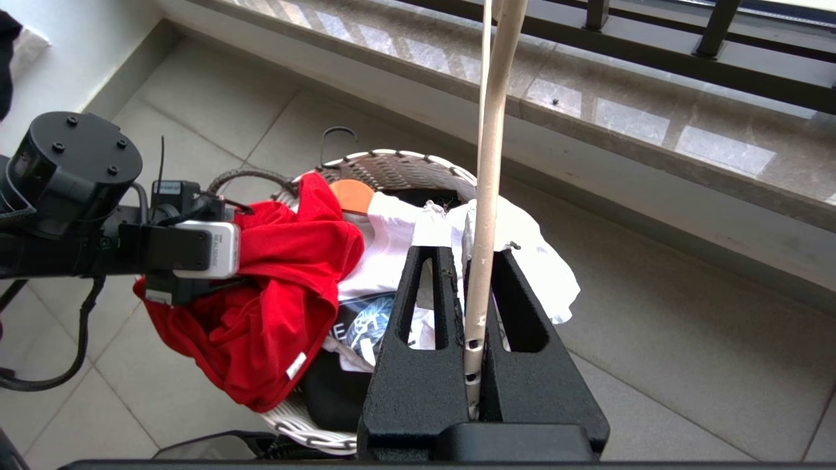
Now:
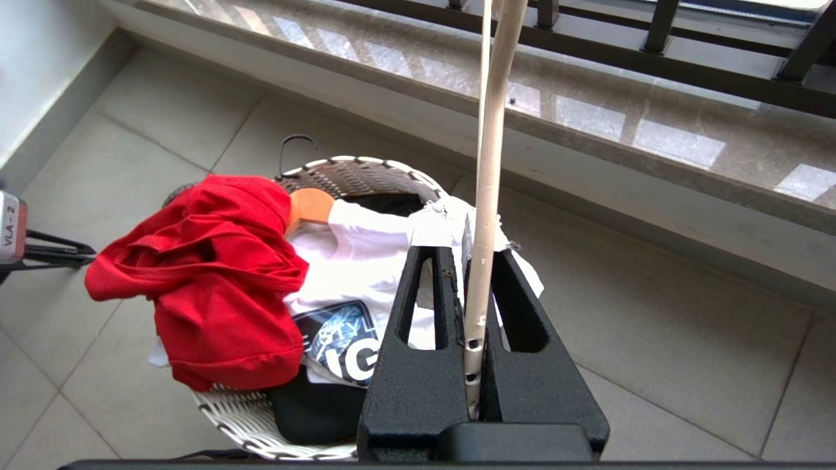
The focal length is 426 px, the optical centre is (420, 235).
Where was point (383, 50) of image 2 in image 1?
[425, 47]
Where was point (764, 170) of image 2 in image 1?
[819, 182]
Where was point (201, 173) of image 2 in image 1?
[236, 162]
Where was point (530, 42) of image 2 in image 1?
[575, 43]
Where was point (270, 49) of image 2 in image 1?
[313, 43]
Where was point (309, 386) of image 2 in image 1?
[341, 374]
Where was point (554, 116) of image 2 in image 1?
[597, 119]
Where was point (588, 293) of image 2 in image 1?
[618, 300]
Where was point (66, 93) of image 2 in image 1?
[112, 80]
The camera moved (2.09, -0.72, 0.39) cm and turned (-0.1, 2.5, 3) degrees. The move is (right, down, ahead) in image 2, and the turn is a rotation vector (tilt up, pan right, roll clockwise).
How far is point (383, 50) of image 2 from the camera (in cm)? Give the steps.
In image 1: (425, 47)
Lens distortion: small
Corrected for the turn = (425, 47) rotated by (0.1, -2.5, -3) degrees = (397, 46)
Parallax in x = 397 - 383 = 14 px
Pixels from centre = 397 - 420 = -23 px
Depth = (focal length * move right - pixels from centre * move ahead) / parallax = (426 * 2.09 - (-23) * 0.39) / 14 = (890.34 - (-8.97)) / 14 = 899.31 / 14 = 64.2 cm
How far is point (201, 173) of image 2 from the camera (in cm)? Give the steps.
In image 1: (236, 162)
Lens distortion: small
Corrected for the turn = (236, 162) rotated by (0.1, -2.5, -3) degrees = (210, 170)
Parallax in x = 210 - 201 = 9 px, too small to triangulate
Depth by eye ~ 106.0 cm
